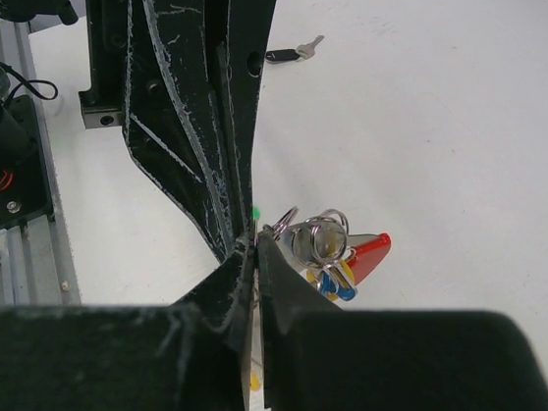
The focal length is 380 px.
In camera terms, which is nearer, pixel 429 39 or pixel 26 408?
pixel 26 408

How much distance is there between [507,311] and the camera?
331mm

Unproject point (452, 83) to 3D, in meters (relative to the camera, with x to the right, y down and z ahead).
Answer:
(0.217, -0.149, 0.468)

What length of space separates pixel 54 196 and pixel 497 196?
0.470 m

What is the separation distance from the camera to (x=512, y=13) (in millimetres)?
529

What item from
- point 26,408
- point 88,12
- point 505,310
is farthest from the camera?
point 505,310

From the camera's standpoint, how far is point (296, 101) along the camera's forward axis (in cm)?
46.6

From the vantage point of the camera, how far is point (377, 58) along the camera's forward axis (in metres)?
0.497

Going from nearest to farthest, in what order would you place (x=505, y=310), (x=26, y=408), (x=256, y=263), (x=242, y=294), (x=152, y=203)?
(x=26, y=408)
(x=242, y=294)
(x=256, y=263)
(x=505, y=310)
(x=152, y=203)

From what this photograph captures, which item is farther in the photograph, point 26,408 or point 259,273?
point 259,273

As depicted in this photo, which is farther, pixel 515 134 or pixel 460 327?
pixel 515 134

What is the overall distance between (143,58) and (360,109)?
0.349 meters

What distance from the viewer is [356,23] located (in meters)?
0.535

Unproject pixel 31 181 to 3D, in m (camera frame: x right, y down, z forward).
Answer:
(-0.273, -0.026, 0.418)

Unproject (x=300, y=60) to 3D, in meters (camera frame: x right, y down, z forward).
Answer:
(0.034, -0.193, 0.503)

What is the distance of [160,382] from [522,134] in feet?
1.617

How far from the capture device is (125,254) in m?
0.376

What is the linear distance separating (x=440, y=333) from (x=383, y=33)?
56.3cm

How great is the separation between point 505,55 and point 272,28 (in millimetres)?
307

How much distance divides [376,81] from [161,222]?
1.016 ft

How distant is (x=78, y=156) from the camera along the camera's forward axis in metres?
0.441

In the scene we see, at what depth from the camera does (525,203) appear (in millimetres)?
382

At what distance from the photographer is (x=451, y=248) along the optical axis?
0.362 metres
